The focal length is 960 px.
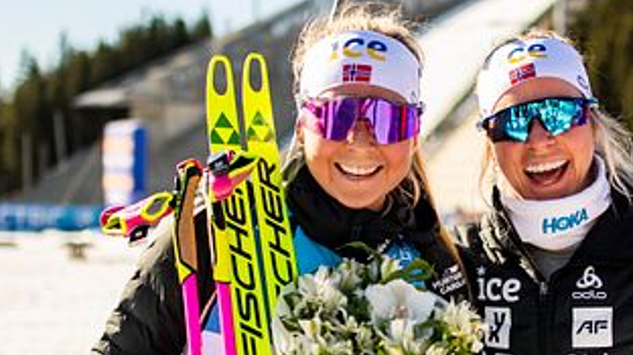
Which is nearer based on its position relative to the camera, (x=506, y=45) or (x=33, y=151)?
(x=506, y=45)

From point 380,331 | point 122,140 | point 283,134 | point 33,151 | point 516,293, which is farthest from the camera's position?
point 33,151

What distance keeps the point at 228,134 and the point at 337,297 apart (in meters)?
0.84

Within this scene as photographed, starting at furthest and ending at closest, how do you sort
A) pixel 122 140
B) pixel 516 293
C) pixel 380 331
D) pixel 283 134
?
1. pixel 283 134
2. pixel 122 140
3. pixel 516 293
4. pixel 380 331

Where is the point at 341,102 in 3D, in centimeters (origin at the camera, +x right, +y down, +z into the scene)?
(7, -19, 250)

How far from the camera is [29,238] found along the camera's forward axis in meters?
28.7

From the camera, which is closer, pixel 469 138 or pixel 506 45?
pixel 506 45

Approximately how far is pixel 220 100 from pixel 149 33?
70289 millimetres

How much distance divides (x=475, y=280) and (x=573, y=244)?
283 mm

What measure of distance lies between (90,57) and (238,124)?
231 ft

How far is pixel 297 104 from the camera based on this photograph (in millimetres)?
2709

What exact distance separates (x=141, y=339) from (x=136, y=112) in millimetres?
48670

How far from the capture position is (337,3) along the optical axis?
288cm

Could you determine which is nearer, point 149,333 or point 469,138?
point 149,333

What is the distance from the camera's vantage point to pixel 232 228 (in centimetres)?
244

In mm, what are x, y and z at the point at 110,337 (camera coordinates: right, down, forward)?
(-485, 384, 2411)

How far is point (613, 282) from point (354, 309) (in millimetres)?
763

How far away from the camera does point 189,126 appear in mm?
48909

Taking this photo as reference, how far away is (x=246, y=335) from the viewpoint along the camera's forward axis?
2383 mm

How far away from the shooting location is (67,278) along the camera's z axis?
56.3ft

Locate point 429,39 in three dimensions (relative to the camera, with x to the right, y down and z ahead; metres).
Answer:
(6.39, -7.82, 54.13)

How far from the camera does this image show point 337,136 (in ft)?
8.17

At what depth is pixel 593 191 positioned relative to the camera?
2479 millimetres
